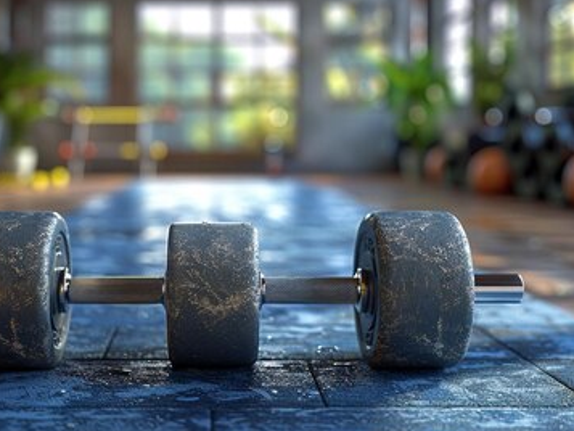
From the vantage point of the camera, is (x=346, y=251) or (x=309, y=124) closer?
(x=346, y=251)

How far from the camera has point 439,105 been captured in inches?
417

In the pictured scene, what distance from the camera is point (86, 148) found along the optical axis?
11.4 meters

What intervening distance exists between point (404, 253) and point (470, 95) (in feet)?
30.0

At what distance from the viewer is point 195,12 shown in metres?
12.2

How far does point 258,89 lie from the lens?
1225cm

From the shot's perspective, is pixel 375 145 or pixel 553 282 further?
pixel 375 145

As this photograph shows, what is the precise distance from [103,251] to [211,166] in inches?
336

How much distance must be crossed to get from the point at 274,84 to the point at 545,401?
35.6ft

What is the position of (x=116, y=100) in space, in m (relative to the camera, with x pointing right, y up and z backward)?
(-2.04, 1.38, -12.11)

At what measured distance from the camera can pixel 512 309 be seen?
2547 millimetres

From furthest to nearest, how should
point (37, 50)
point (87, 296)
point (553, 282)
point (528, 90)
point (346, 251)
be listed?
1. point (37, 50)
2. point (528, 90)
3. point (346, 251)
4. point (553, 282)
5. point (87, 296)

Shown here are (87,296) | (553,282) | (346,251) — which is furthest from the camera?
(346,251)

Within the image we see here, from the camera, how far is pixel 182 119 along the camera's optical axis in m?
12.3

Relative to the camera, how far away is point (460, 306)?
66.6 inches

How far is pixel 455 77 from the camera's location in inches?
444

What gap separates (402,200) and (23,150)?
4.36 m

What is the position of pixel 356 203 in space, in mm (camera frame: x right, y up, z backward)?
(445, 79, -6665)

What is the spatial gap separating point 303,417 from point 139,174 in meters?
10.5

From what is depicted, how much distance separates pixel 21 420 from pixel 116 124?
36.3 ft

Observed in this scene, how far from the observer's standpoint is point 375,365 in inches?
70.1

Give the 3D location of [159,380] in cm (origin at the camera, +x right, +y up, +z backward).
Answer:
(-21, -27, -169)

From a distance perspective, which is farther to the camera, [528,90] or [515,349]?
[528,90]
